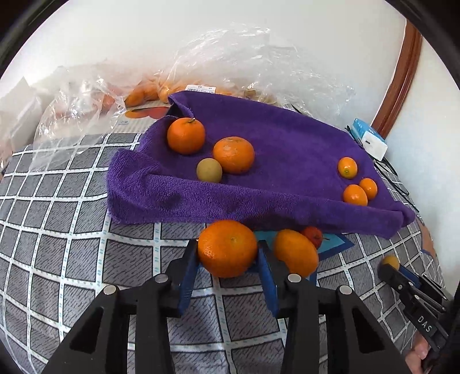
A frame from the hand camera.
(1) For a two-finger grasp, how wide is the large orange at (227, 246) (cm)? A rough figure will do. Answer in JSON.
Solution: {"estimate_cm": 4}
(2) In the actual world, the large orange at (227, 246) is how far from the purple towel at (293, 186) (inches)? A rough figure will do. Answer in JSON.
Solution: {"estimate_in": 5}
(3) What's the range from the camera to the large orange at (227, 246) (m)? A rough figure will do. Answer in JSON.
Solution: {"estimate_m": 0.10}
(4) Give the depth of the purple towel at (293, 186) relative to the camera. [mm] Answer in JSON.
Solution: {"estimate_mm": 184}
